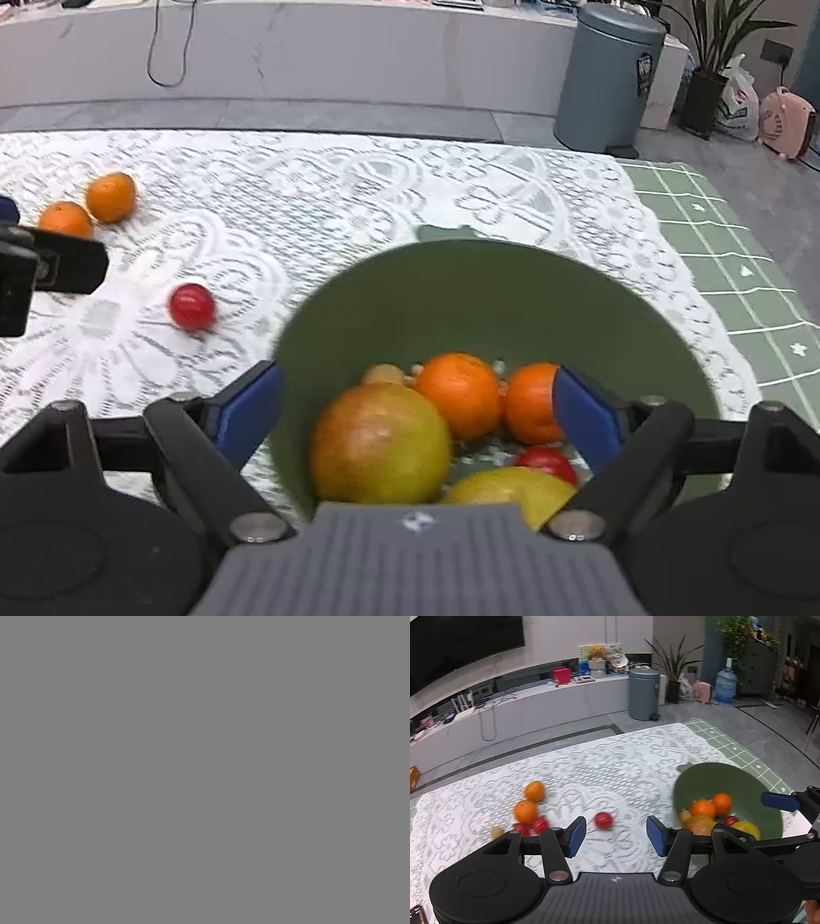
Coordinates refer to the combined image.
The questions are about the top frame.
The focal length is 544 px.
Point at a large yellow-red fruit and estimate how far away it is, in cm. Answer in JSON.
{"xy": [380, 452], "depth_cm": 21.2}
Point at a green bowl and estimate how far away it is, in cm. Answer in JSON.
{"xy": [499, 284], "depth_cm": 29.6}
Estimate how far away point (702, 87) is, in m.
1.653
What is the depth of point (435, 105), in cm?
162.2
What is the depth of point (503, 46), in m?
1.518
